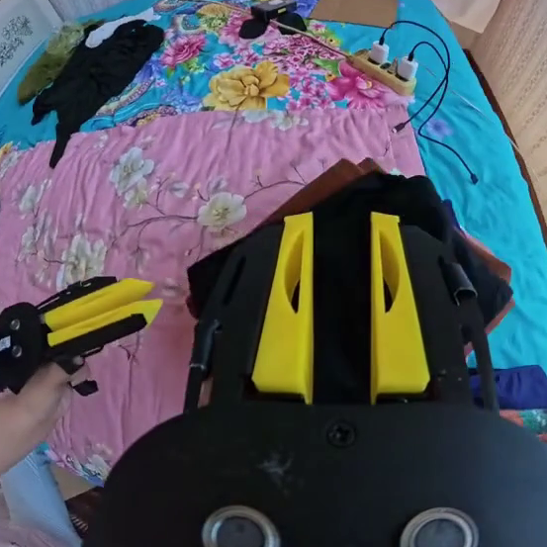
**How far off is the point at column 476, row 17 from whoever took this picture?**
approx. 692 millimetres

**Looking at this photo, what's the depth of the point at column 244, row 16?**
approx. 686 millimetres

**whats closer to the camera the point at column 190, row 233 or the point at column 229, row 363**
the point at column 229, row 363

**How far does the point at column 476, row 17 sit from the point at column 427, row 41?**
approx. 728 millimetres

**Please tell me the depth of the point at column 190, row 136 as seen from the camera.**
approx. 570 millimetres

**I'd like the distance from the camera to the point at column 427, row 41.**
approx. 550 millimetres

